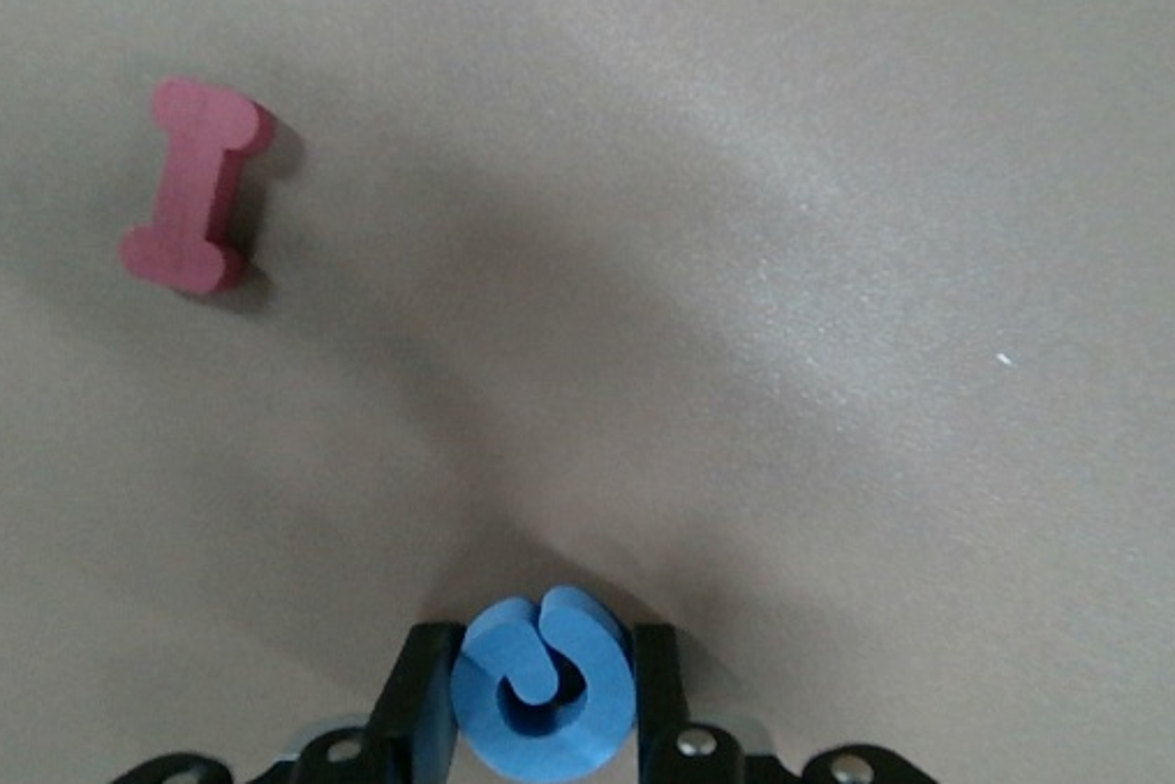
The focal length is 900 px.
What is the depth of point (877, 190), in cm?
14.2
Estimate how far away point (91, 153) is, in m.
0.139
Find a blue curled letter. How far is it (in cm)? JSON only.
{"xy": [542, 676], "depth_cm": 14.3}
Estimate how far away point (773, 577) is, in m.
0.149
